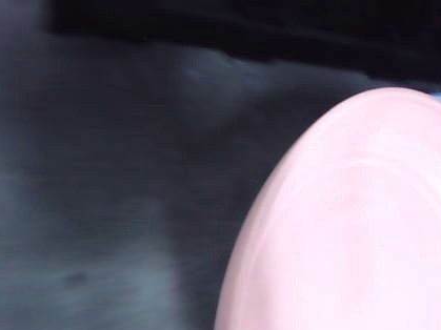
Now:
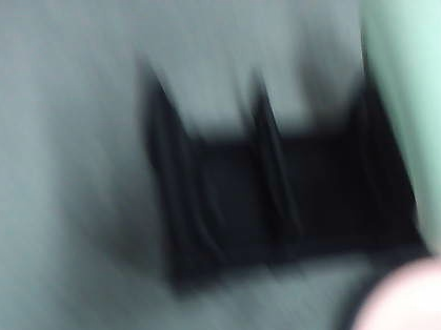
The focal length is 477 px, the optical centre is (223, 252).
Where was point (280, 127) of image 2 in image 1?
out of view
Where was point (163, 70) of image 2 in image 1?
out of view
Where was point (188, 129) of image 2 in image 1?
out of view
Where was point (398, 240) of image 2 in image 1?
[420, 55]
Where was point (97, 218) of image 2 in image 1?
out of view
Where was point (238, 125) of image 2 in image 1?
out of view
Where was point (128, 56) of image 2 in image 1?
out of view
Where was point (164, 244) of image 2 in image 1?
out of view
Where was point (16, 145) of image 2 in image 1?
out of view
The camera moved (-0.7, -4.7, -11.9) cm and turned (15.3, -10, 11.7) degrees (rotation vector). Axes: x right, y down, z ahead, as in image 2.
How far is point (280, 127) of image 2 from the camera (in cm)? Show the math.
Same point in image 1: out of view, so can't triangulate
Estimated depth ≈ 40.4 cm
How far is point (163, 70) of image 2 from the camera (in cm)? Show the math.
Same point in image 1: out of view, so can't triangulate
Estimated depth ≈ 40.8 cm
